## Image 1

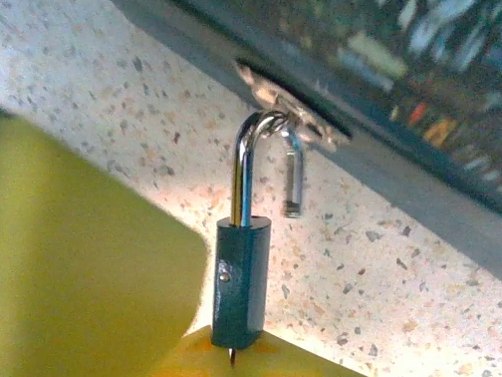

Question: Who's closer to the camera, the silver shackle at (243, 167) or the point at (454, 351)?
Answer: The silver shackle at (243, 167), by the look of it.

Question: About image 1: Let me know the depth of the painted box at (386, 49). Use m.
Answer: Roughly 0.053 m.

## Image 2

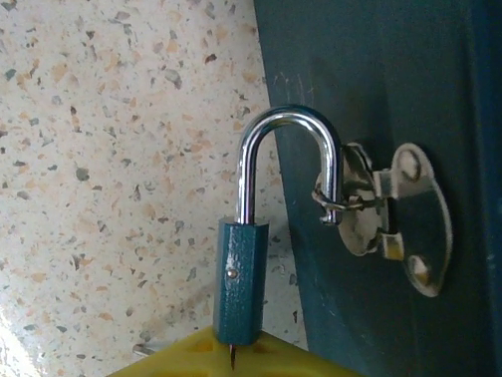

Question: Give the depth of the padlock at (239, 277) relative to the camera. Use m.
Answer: Close to 0.077 m.

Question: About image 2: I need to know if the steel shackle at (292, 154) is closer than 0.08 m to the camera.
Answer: No

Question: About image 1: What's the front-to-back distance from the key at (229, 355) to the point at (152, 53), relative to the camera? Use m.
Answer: 0.060 m.

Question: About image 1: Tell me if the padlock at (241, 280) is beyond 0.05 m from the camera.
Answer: Yes

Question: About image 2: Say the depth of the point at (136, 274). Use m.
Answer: 0.110 m, roughly.

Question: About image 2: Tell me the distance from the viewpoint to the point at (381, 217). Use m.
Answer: It's 0.064 m away.

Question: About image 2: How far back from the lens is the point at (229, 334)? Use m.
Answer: About 0.077 m from the camera.

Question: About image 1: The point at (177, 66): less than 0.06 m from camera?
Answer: No

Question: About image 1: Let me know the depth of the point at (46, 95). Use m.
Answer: About 0.140 m.

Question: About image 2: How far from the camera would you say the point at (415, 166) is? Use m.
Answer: Its depth is about 0.054 m.

